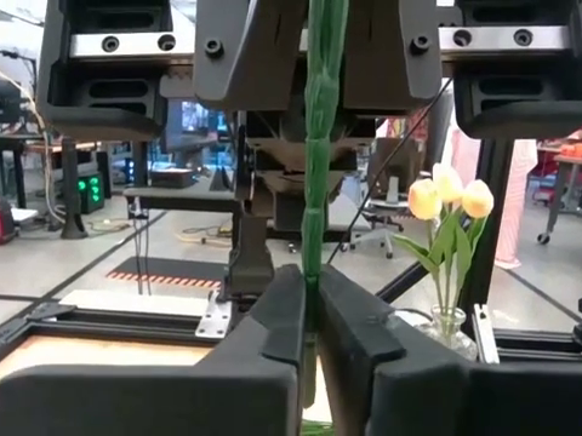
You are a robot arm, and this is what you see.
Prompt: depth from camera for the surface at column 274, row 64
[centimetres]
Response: ~10.9 cm.

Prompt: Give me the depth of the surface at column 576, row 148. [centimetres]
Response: ~422.8 cm.

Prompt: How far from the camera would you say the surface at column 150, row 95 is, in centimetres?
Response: ~14.4 cm.

